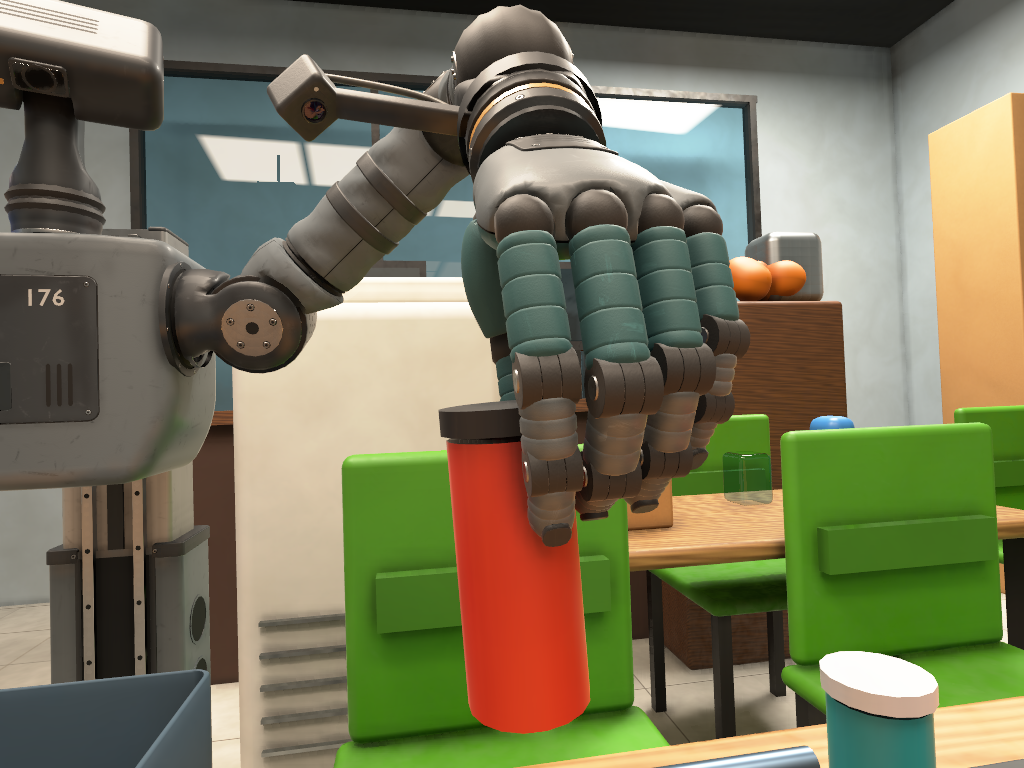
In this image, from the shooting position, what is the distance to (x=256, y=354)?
21.73 inches

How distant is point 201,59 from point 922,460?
398.2cm

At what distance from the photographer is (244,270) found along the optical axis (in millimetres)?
552

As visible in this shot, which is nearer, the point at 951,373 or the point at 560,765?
the point at 560,765

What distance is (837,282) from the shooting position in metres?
4.100

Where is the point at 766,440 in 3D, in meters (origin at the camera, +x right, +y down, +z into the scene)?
(0.856, 0.190, 2.015)

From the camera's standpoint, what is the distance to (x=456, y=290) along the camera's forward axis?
1.539 meters

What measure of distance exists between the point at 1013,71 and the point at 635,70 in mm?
2112

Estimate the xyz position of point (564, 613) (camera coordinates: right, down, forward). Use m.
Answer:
(0.016, 0.069, 0.180)

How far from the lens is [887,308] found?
416.1 centimetres

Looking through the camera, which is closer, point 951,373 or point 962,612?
point 962,612

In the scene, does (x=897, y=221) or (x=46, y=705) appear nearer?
(x=46, y=705)

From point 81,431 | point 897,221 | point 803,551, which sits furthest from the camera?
point 897,221

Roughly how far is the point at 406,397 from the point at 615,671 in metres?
0.732

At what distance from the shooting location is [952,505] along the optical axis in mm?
1171

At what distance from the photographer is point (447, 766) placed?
85.1 centimetres

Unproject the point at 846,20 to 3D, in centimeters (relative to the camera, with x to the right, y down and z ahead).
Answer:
(217.7, -236.6, 390.0)

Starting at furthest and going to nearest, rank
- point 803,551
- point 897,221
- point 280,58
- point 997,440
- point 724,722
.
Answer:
point 897,221 → point 280,58 → point 997,440 → point 724,722 → point 803,551

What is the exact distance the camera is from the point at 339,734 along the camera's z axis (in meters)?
1.342

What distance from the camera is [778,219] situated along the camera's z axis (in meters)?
4.038

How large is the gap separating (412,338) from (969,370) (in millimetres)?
2991

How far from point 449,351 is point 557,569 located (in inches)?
49.21

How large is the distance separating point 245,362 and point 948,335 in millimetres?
3593
